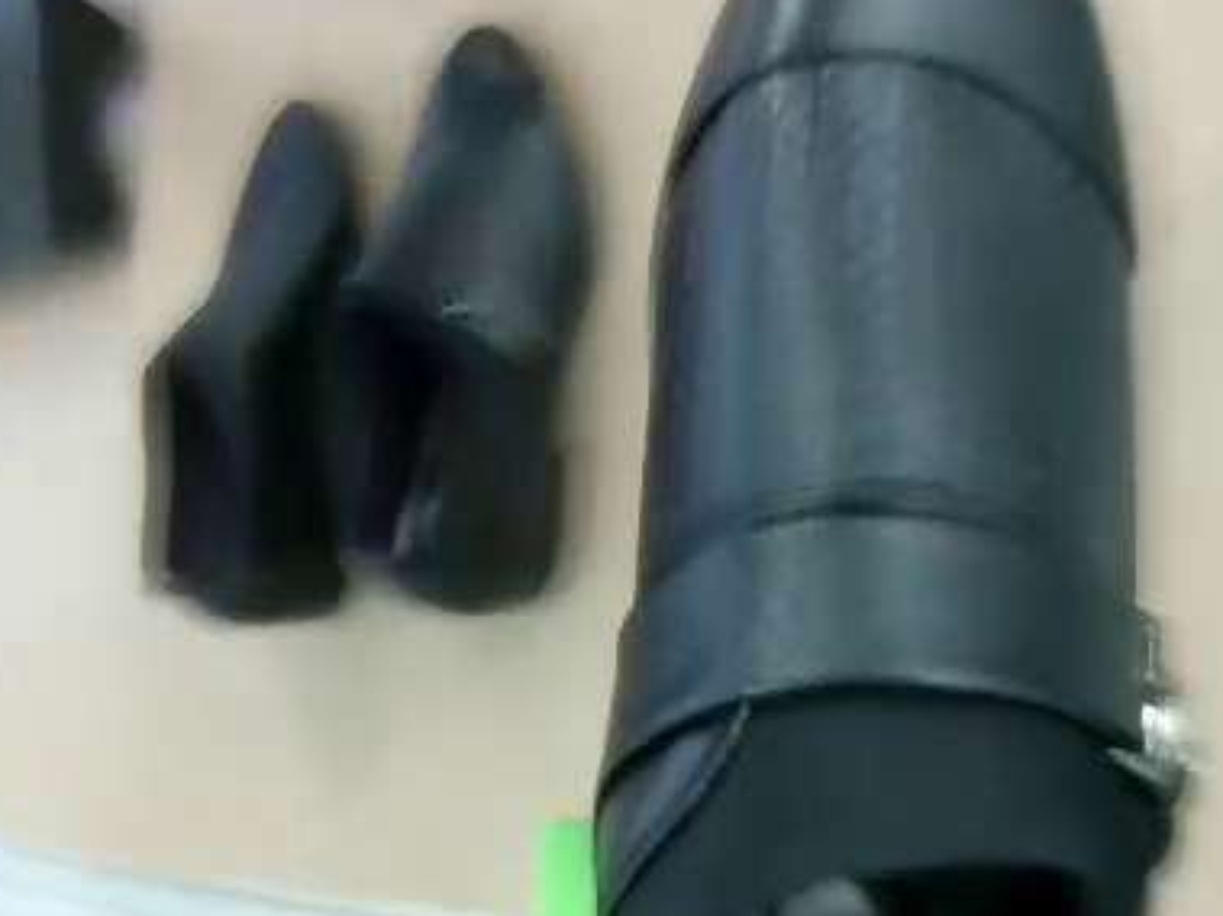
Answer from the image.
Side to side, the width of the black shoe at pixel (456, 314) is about 9.9 cm.
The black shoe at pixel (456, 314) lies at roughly 44.6 cm from the camera.
